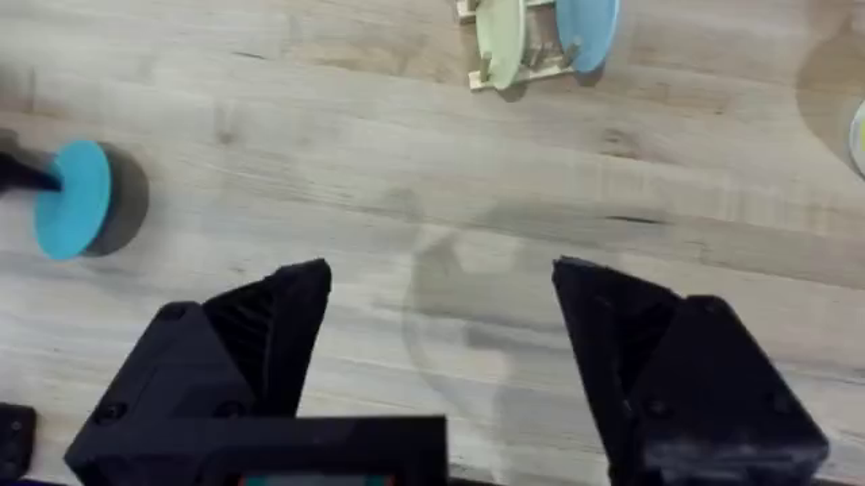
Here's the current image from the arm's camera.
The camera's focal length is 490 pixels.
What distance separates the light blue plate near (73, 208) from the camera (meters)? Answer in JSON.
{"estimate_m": 0.477}
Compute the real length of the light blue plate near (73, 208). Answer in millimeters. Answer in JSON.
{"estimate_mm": 117}
